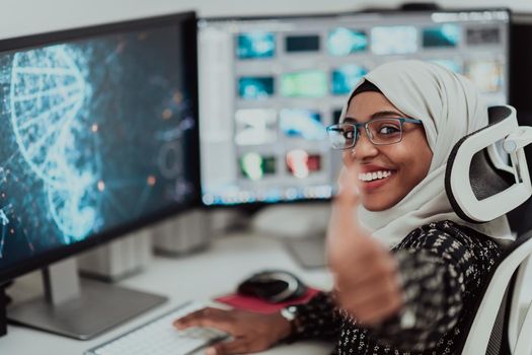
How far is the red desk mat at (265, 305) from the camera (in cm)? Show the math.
Opposite edges: (214, 301), (318, 293)
Actual size ≈ 18.5 cm
Size in pixels = √((318 − 214)² + (301 − 293)²) = 104 px
Focal length ≈ 1120 px
Distance from the camera = focal length × actual size / size in pixels = 1120 × 18.5 / 104 = 199.2 cm
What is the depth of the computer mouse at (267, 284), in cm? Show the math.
Opposite edges: (237, 287), (307, 287)
Actual size ≈ 12.4 cm
Size in pixels = 307 − 237 = 70 px
Distance from the camera = focal length × actual size / size in pixels = 1120 × 12.4 / 70 = 198.4 cm
